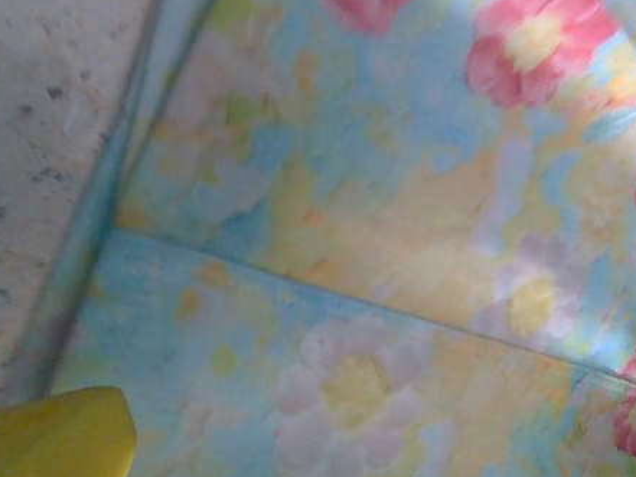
- finger-to-pastel cloth located at x=453, y=216 gap: 0.10 meters
